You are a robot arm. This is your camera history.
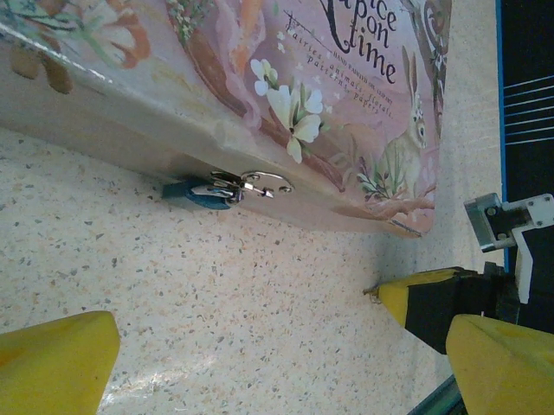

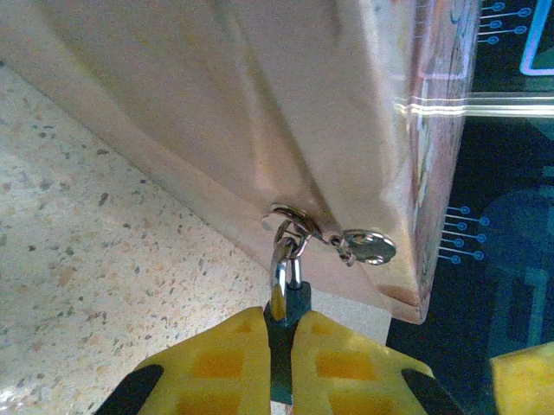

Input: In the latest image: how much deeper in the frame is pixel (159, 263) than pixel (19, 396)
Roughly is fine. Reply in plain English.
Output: By about 36 mm.
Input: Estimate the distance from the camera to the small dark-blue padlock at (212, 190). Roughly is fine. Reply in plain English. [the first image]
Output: The depth is 142 mm.
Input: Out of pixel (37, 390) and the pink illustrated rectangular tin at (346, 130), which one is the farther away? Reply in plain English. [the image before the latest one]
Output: That would be the pink illustrated rectangular tin at (346, 130).
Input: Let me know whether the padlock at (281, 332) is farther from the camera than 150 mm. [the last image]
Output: nope
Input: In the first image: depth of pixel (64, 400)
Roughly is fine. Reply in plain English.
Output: Somewhere near 73 mm.
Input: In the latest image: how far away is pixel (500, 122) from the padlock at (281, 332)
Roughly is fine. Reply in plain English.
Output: Best guess: 867 mm.
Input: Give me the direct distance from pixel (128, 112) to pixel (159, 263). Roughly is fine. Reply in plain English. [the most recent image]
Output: That's roughly 65 mm.
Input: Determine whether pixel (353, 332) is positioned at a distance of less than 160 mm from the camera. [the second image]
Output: yep
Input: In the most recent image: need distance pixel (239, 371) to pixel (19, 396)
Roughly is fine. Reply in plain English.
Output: Roughly 72 mm in a straight line.
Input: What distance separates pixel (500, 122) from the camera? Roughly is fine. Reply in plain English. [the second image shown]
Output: Close to 753 mm.
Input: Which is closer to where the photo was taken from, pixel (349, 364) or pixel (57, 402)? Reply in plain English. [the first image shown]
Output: Pixel (57, 402), by the look of it.
